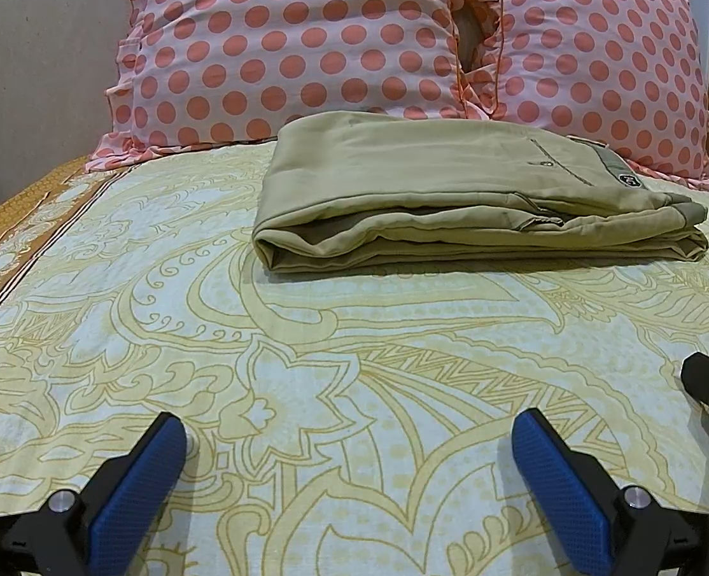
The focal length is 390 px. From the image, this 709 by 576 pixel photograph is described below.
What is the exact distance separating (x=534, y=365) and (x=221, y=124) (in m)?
0.416

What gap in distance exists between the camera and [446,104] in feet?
1.387

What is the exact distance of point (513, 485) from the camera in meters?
0.099

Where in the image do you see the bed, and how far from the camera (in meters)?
[289, 379], 0.138 meters

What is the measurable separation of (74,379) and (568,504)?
0.591 feet

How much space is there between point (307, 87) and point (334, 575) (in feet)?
1.434

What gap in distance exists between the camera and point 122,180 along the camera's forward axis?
1.151ft

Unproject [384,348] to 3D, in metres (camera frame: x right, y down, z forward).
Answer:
(0.012, 0.023, 0.151)

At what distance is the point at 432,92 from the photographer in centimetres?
41.5

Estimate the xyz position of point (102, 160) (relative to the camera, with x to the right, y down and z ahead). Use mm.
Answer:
(-326, -173, 416)

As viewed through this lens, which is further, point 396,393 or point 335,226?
point 335,226

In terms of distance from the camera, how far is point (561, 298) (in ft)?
0.573

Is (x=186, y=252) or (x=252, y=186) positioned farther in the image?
(x=252, y=186)

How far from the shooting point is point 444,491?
10.0 centimetres

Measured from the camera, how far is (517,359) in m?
0.144

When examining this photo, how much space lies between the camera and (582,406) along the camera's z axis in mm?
121

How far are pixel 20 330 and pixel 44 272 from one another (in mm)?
68

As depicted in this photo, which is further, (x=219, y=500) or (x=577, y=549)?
(x=219, y=500)
